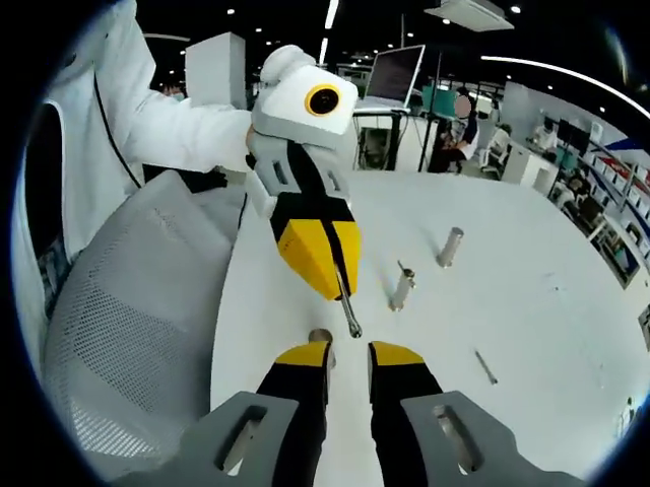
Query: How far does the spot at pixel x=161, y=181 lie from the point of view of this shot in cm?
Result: 20.9 centimeters from the camera.
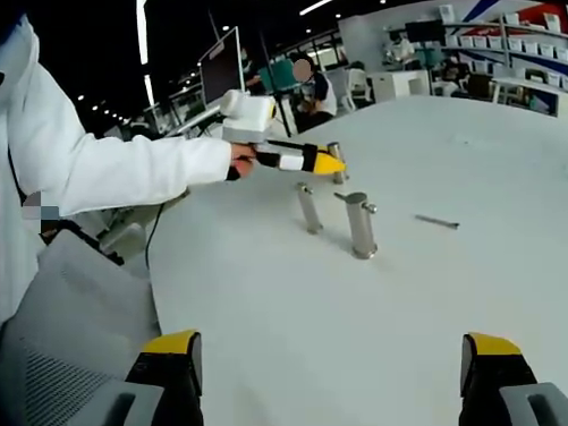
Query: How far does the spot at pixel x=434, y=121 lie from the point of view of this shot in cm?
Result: 52.2 centimeters from the camera.
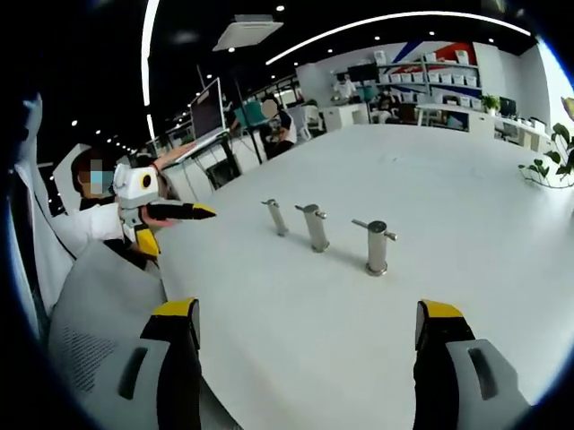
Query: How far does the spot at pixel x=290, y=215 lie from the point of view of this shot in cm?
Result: 35.3 centimeters from the camera.
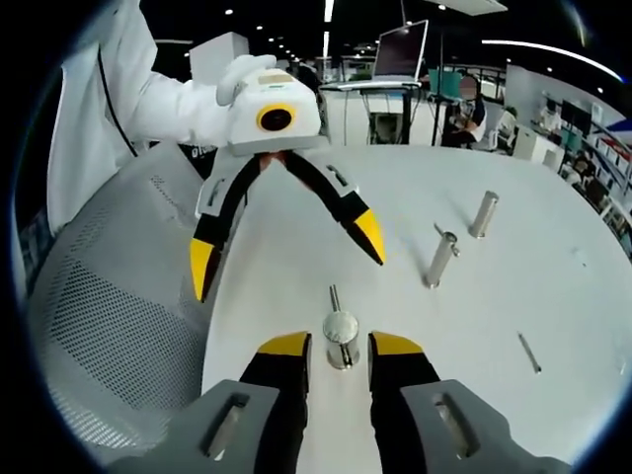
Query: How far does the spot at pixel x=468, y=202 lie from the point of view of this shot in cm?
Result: 29.1 centimeters from the camera.
